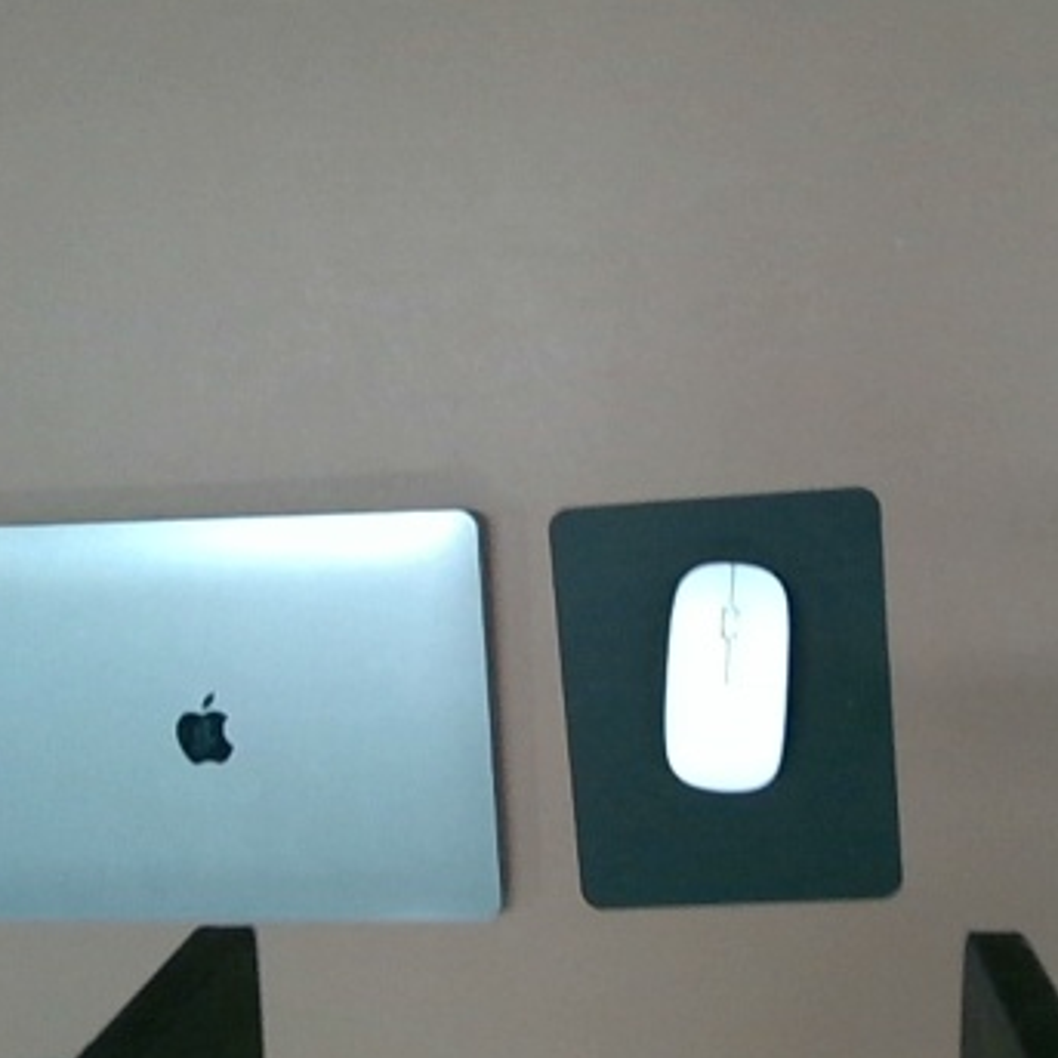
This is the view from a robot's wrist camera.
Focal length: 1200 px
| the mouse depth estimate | 584mm |
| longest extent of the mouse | 114mm |
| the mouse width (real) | 59mm |
